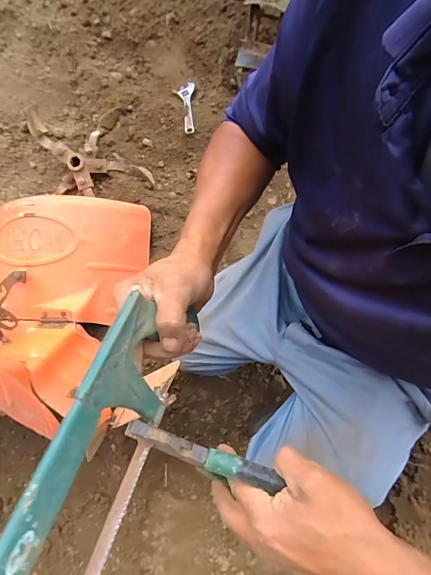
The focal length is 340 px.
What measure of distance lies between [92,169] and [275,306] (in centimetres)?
60.0

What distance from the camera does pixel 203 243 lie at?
1.153ft

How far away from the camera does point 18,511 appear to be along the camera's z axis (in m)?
0.19

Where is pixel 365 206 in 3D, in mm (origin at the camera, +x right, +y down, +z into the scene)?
(129, -69, 294)

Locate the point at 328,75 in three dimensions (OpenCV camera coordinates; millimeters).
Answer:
(91, -171, 276)

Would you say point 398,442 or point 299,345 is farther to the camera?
point 299,345

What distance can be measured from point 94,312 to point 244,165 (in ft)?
1.57

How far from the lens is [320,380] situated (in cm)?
52.7

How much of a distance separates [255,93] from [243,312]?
374 mm

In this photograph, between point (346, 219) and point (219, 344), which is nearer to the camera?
point (346, 219)

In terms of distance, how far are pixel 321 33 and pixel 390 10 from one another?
4.9 cm

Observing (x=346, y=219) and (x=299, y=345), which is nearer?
(x=346, y=219)

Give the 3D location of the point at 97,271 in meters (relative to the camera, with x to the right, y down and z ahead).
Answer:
(-0.265, -0.035, 0.766)

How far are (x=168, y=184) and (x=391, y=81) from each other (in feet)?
2.47

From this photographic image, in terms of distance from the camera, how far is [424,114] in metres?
0.22

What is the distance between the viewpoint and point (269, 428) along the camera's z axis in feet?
1.81

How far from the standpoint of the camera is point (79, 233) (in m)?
0.76

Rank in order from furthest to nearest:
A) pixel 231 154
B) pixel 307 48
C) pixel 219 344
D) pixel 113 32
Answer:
pixel 113 32 > pixel 219 344 > pixel 231 154 > pixel 307 48

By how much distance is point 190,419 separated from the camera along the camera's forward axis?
2.651ft

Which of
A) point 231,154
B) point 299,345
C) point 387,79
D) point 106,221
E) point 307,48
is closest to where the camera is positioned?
point 387,79

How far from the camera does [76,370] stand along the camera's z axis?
63.8 cm

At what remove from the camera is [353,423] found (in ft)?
1.55

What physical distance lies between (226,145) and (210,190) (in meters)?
0.07
